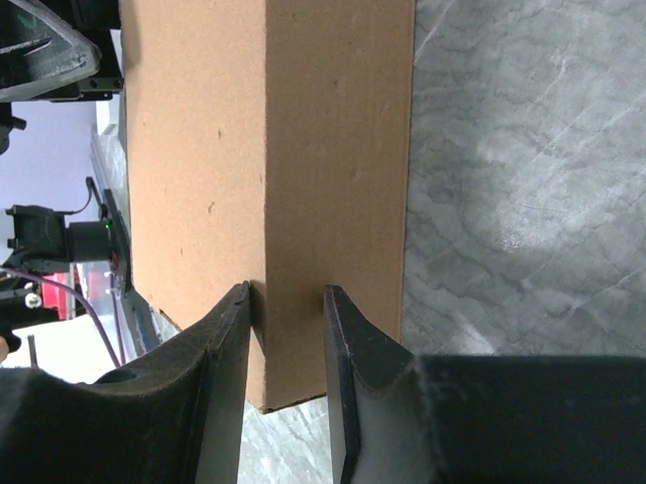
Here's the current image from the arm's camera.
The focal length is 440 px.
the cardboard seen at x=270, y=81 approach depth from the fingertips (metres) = 0.035
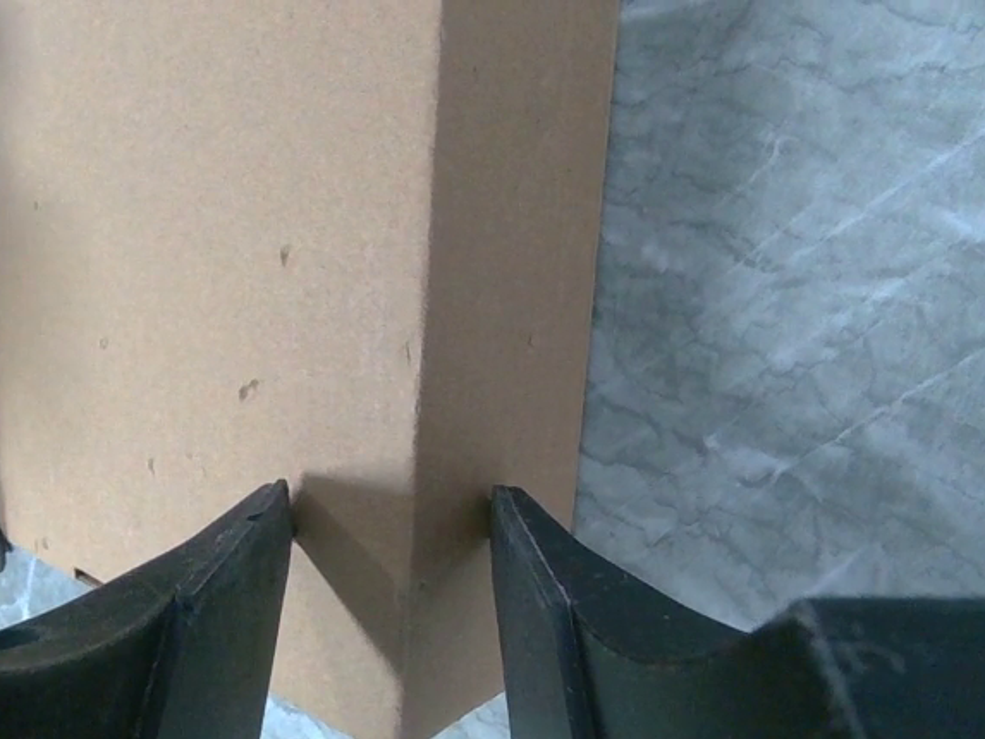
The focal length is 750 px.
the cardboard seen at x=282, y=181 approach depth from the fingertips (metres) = 0.043
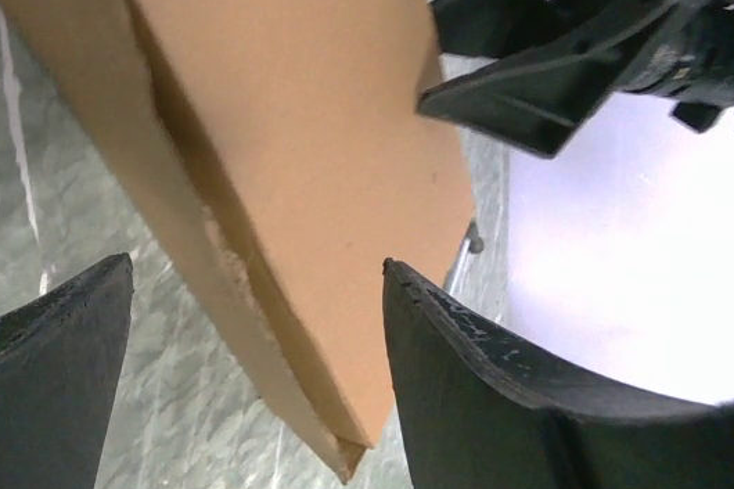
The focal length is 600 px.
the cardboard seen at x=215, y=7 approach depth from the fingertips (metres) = 0.079
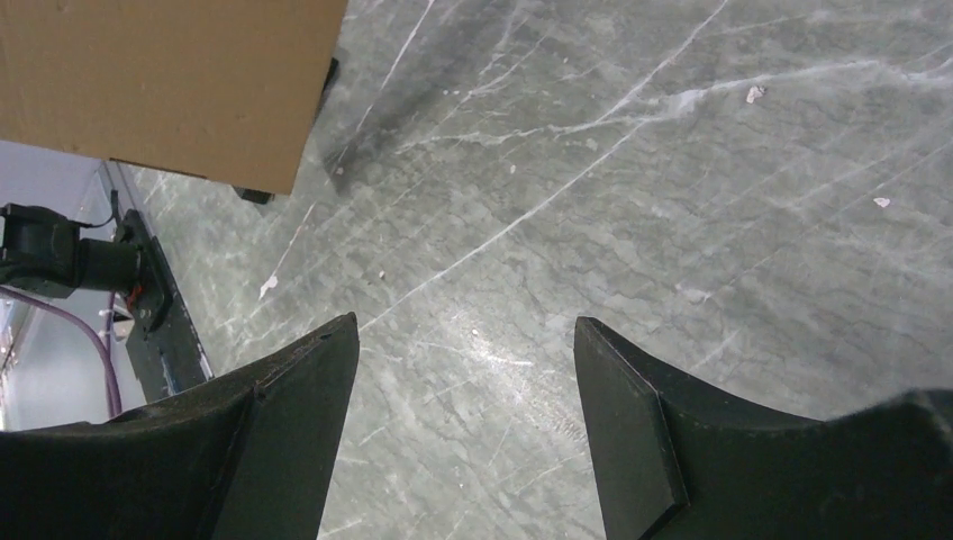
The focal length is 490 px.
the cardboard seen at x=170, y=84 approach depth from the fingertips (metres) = 0.195
